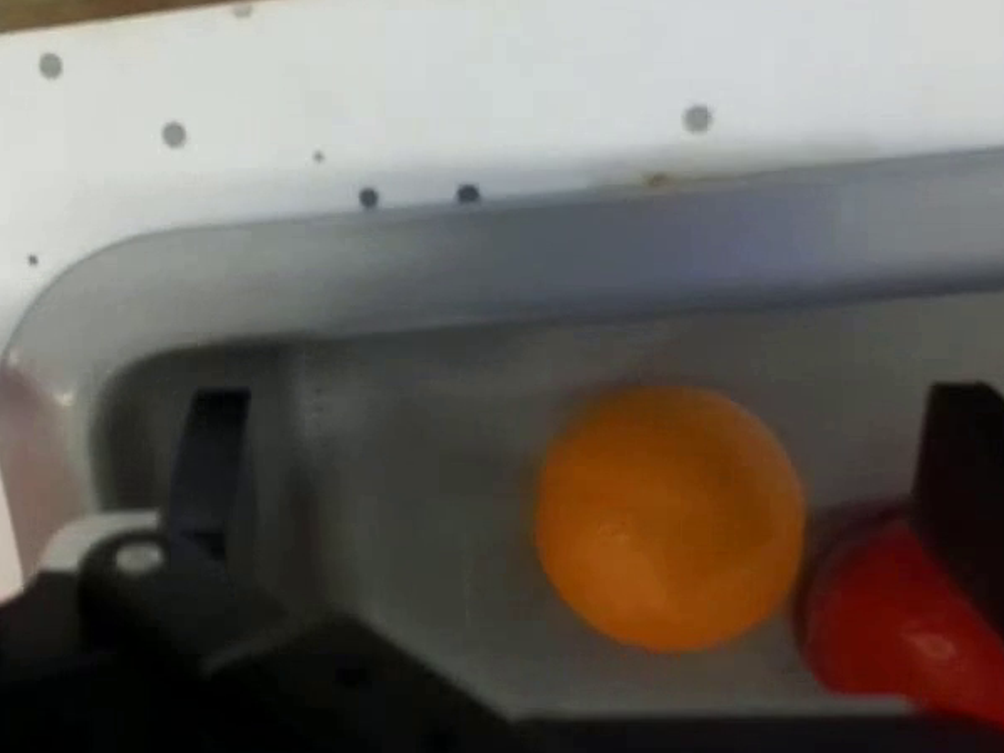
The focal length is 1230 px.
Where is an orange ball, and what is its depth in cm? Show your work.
Pixel: (672, 487)
Edges: (535, 519), (803, 519)
Size in pixels = 803 - 535 = 268 px
Physical size ≈ 3.6 cm
Distance = focal length · physical size / size in pixels = 1230 · 3.6 / 268 = 16.5 cm
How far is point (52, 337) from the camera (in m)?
0.16
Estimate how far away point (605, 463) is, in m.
0.17
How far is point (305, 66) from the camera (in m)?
0.15
